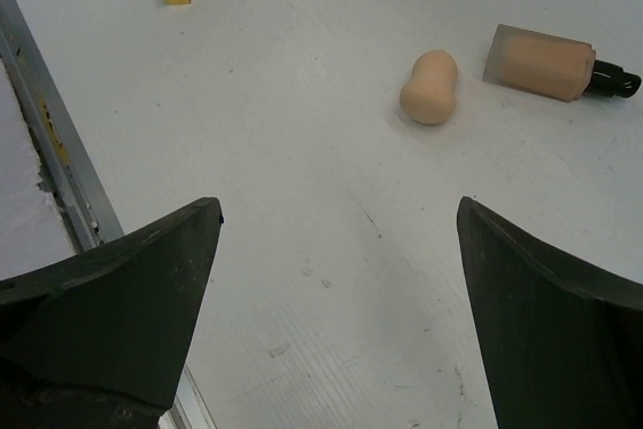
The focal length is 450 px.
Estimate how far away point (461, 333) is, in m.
0.28
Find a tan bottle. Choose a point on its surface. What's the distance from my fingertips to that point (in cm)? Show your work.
Where the fingertips would meet: at (337, 211), depth ≈ 14.9 cm
Tan bottle: at (540, 63), depth ≈ 30.3 cm
Ahead = object depth − fingertip depth = 30.3 − 14.9 = 15.4 cm
Right of the fingertips ≈ 13.1 cm
Down from the fingertips ≈ -8.3 cm
Distance = √(ahead² + right² + down²) = √(15.4² + 13.1² + (-8.3)²) = 21.9 cm
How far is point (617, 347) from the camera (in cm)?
6.2
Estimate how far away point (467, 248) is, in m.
0.14
